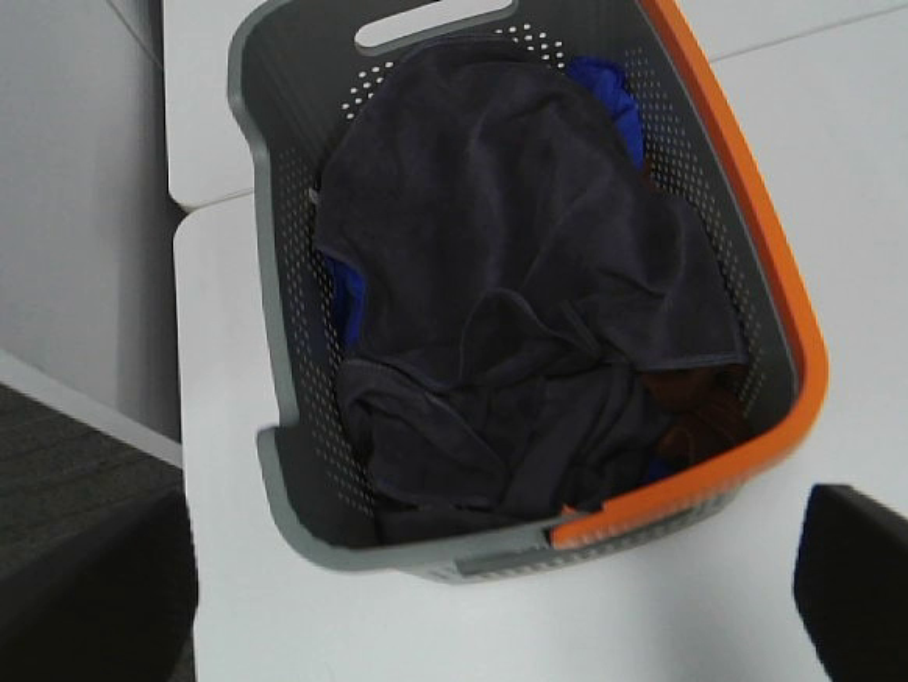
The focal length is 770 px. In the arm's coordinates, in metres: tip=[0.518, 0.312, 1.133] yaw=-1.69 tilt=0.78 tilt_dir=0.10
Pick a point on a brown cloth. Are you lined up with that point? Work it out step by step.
Brown cloth: pixel (702, 409)
Spot straight below the gripper: (611, 635)
Error right in the image: about 0.064 m
Error up in the image: about 0.123 m
Image right, in the arm's axes = (cos(yaw), sin(yaw)) = (cos(-1.69), sin(-1.69)) = (-0.119, -0.993)
Image up, in the arm's axes = (-sin(yaw), cos(yaw)) = (0.993, -0.119)
Move = error right * image right + error up * image up = 0.064 * (-0.119, -0.993) + 0.123 * (0.993, -0.119) = (0.115, -0.078) m
Goal = tip + move = (0.518, 0.312) + (0.115, -0.078) = (0.633, 0.234) m
Distance to move = sqrt(0.115^2 + (-0.078)^2) = 0.139 m
Lined up (within 0.02 m)? 0.139 >= 0.02, so no
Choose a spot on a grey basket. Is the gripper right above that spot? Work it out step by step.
Grey basket: pixel (289, 517)
Spot straight below the gripper: (611, 635)
Error right in the image: about -0.131 m
Error up in the image: about 0.043 m
Image right, in the arm's axes = (cos(yaw), sin(yaw)) = (cos(-1.69), sin(-1.69)) = (-0.119, -0.993)
Image up, in the arm's axes = (-sin(yaw), cos(yaw)) = (0.993, -0.119)
Move = error right * image right + error up * image up = -0.131 * (-0.119, -0.993) + 0.043 * (0.993, -0.119) = (0.058, 0.125) m
Goal = tip + move = (0.518, 0.312) + (0.058, 0.125) = (0.576, 0.437) m
Distance to move = sqrt(0.058^2 + 0.125^2) = 0.138 m
Lined up (within 0.02 m)? 0.138 >= 0.02, so no
